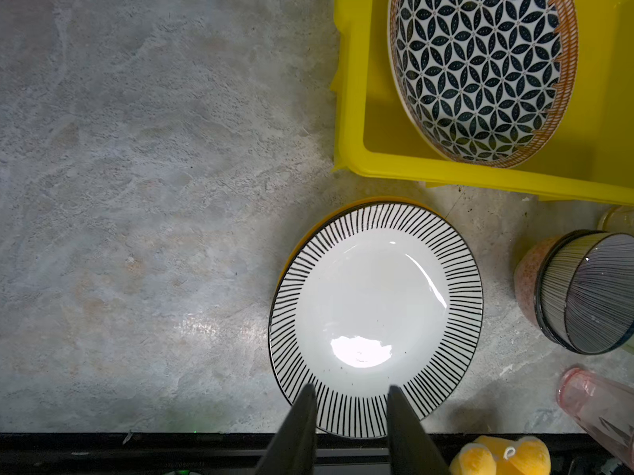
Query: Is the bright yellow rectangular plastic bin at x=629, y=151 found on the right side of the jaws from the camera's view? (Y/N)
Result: Y
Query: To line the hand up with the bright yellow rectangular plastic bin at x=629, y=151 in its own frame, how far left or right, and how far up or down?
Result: It's 32.3 centimetres to the right and 4.1 centimetres up.
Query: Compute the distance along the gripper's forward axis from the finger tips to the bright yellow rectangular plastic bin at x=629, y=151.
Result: About 25.2 centimetres along the axis.
